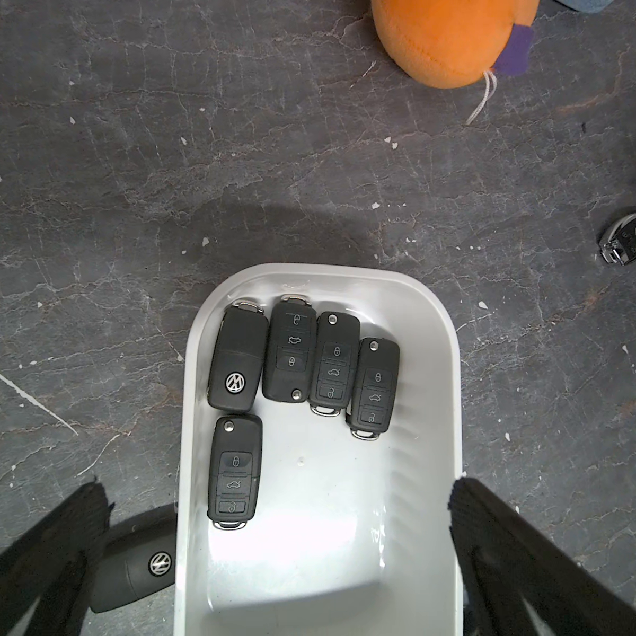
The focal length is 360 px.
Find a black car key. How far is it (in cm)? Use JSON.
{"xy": [235, 460], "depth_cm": 22.9}
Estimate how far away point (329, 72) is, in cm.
28.1
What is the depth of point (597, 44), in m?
0.348
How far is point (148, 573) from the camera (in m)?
0.216
